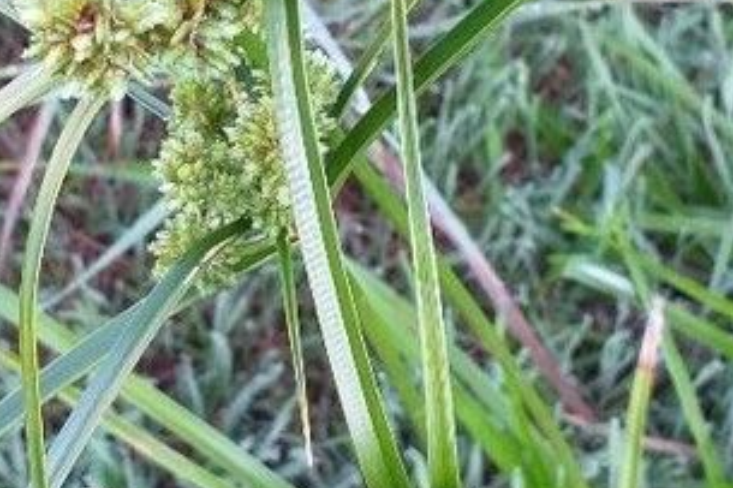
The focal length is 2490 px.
What depth would a depth sensor at the camera report for the seed head at (229, 157) in centimeters? Digits only. -> 32.4
The seed head at (229, 157): how long in centimeters? Digits only. -> 3.4
